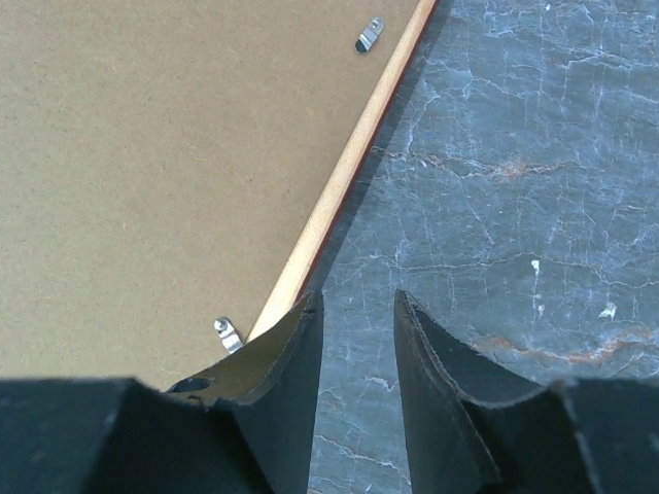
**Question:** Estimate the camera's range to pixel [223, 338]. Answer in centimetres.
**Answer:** Approx. 25.0 cm

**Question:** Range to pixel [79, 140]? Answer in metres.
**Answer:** Approx. 0.271 m

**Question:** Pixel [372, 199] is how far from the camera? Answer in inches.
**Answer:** Approx. 10.0 in

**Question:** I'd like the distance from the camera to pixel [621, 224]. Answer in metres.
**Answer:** Approx. 0.241 m

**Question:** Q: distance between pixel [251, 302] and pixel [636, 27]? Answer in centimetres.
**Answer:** Approx. 28.1 cm

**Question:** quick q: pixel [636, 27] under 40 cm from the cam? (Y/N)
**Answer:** Y

